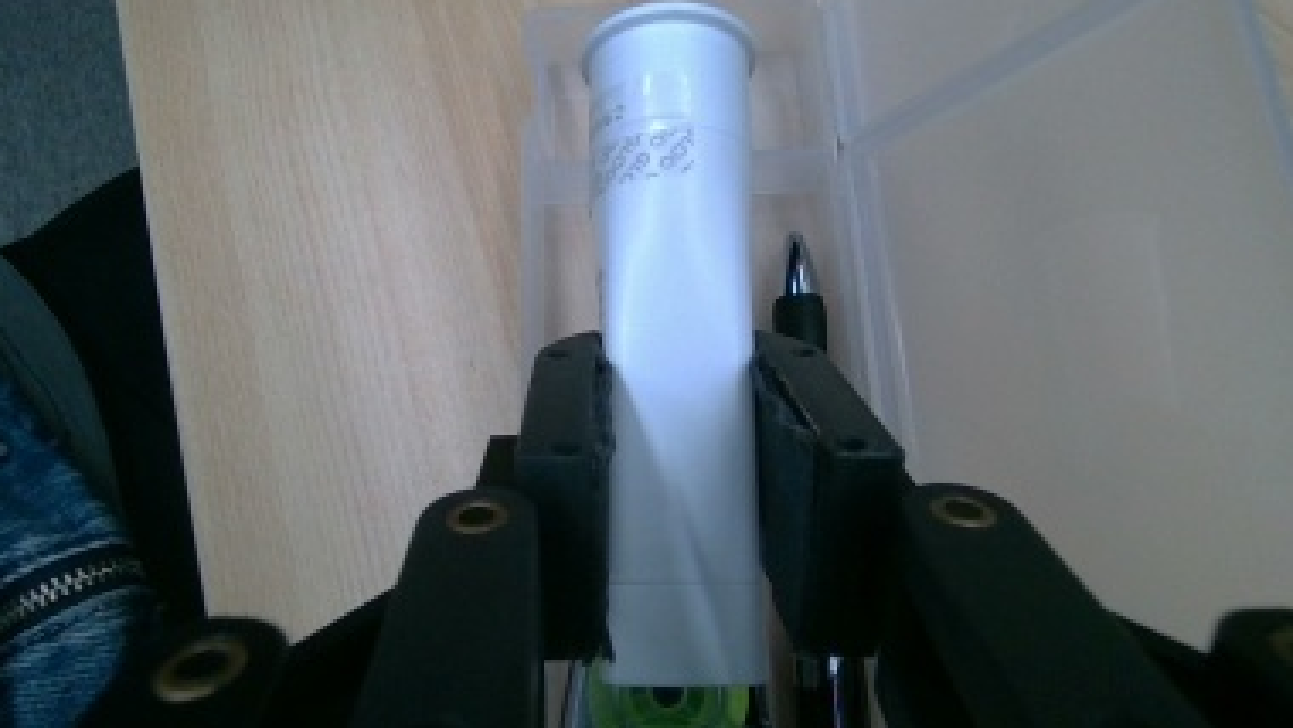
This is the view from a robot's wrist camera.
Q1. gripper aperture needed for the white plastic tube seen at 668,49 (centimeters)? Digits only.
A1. 1.9

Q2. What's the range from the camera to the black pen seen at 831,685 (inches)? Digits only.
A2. 5.2

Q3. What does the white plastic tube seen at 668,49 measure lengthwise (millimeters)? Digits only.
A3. 91

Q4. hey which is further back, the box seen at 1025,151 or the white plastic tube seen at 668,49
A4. box

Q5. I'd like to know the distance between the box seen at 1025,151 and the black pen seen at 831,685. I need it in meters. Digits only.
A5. 0.136

